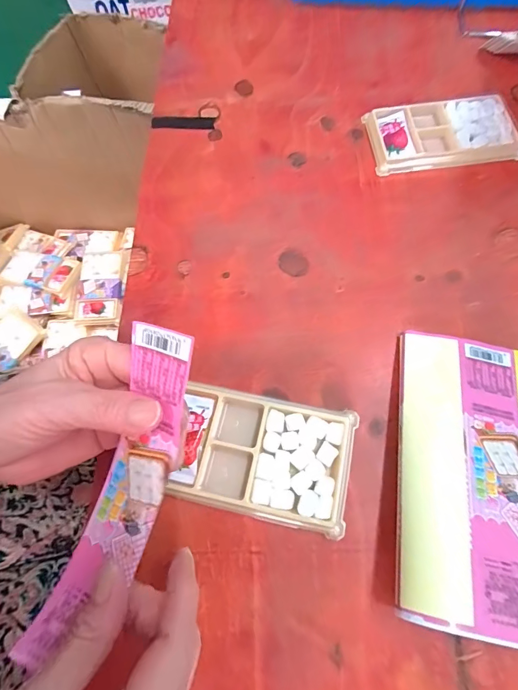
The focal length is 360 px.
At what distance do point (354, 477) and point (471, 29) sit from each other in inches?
20.25

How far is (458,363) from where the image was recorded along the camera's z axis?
25.0cm

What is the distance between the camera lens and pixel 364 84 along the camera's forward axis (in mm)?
379

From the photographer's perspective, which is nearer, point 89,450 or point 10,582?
point 89,450

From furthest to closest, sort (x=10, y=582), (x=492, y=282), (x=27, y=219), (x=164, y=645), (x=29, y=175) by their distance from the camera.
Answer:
(x=27, y=219) → (x=29, y=175) → (x=492, y=282) → (x=10, y=582) → (x=164, y=645)

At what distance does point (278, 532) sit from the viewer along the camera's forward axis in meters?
0.24

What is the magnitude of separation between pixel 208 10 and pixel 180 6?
43mm

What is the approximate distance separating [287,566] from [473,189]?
0.35 meters

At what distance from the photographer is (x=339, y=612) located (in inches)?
8.72

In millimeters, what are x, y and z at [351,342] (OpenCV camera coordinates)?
(73, -2, 282)

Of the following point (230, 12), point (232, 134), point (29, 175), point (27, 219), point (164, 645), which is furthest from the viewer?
point (27, 219)

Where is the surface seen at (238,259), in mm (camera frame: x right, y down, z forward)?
(-17, -76, 317)

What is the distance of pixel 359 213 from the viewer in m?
0.32

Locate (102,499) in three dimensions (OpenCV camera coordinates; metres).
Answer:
(-0.081, 0.080, 0.197)

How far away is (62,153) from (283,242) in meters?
0.49

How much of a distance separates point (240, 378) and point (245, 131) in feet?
0.88

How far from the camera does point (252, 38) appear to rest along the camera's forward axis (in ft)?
1.41

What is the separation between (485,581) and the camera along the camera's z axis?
0.19 m

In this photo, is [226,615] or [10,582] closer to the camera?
[226,615]

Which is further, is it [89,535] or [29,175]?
[29,175]

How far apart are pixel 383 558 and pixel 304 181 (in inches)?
12.30

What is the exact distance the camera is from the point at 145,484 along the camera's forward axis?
18.9cm

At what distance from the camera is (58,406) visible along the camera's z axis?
0.590ft
